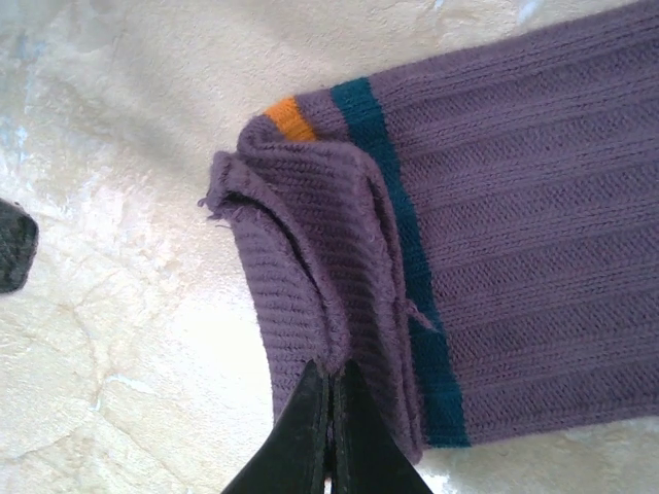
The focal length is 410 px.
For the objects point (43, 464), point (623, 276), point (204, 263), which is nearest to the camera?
point (623, 276)

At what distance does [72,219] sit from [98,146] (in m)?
0.028

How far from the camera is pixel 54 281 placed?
0.490ft

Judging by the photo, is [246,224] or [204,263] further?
[204,263]

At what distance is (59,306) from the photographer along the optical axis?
0.149 m

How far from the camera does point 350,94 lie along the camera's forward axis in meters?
0.102

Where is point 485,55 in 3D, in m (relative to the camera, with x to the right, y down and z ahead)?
(0.038, -0.046, 0.097)

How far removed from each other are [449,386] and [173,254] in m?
0.092

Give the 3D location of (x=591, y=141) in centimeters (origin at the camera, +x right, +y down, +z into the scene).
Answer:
(5.9, -2.3, 8.9)

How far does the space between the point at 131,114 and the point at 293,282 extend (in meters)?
0.094

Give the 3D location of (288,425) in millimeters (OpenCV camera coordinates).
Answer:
(-6, 28, 62)

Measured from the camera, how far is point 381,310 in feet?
0.301

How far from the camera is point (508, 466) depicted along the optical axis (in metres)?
0.099

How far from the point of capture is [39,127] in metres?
0.153

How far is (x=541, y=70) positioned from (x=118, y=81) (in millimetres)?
132

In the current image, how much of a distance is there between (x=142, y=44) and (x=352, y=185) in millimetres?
99

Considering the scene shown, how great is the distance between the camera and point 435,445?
96mm

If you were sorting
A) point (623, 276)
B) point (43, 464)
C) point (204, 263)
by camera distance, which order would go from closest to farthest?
point (623, 276)
point (204, 263)
point (43, 464)

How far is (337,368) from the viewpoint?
0.269 feet

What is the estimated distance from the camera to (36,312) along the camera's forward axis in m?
0.152

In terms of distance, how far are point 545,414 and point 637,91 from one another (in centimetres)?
7.4

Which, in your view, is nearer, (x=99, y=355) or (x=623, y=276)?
(x=623, y=276)

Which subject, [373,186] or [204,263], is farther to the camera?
[204,263]
